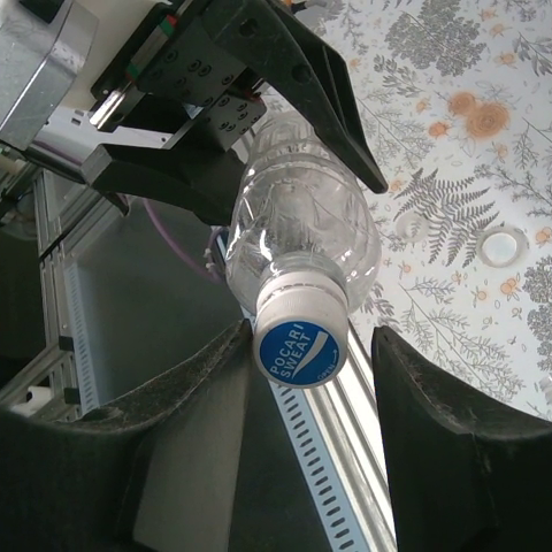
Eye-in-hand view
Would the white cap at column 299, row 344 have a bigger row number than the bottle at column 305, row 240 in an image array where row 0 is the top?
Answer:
Yes
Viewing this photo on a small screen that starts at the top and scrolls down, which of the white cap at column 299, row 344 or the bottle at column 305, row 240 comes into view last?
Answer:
The white cap
